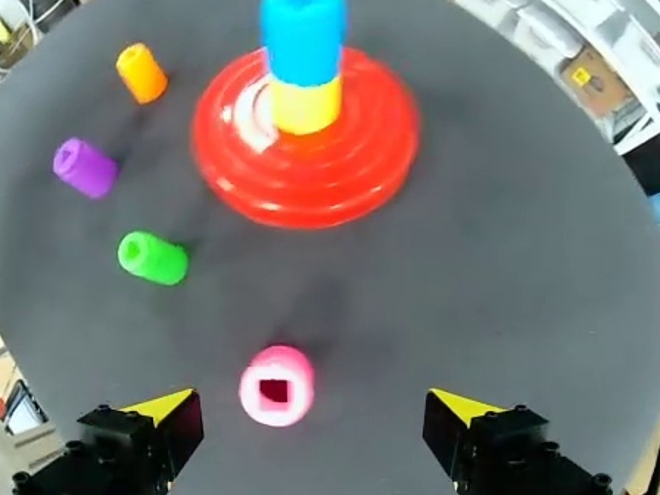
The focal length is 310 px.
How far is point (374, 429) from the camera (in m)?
0.195
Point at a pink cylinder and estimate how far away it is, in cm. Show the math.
Pixel: (277, 376)
Edge pixels: (240, 385), (313, 385)
Apparent span = 313 − 240 = 73 px
True span ≈ 3.5 cm
Depth = focal length × true span ÷ apparent span = 310 × 3.5 ÷ 73 = 14.9 cm
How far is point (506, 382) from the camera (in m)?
0.200
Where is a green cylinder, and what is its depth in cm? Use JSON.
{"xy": [151, 258], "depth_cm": 15.7}
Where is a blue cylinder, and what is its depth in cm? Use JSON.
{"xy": [304, 22], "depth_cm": 10.4}
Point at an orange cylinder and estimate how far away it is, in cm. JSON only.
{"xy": [143, 75], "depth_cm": 18.6}
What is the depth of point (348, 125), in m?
0.195
